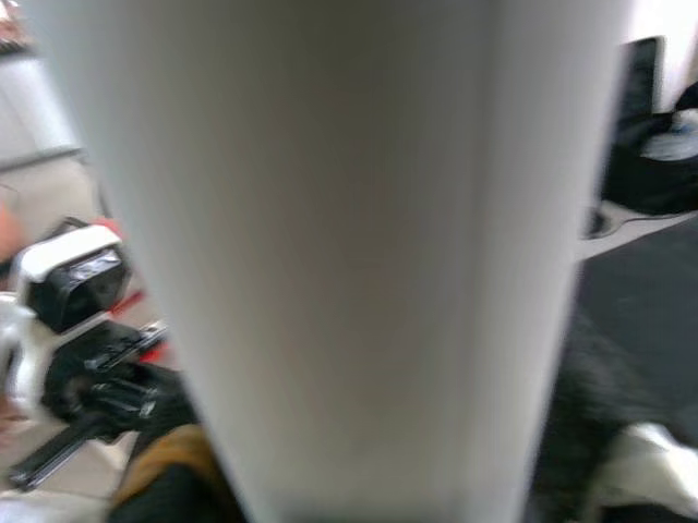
Assess if point column 413, row 31 is at a larger distance from the camera than point column 364, row 374. (yes/no)
No

please estimate depth for point column 611, row 401
Answer in a sentence.
Point column 611, row 401 sits about 0.063 meters away.

Compute the depth of the leg located at column 360, row 250 in camera coordinates. Answer in a sentence.
It's 0.047 meters away.

Give me the depth of point column 599, row 32. Tell me briefly.
Approximately 0.043 meters.

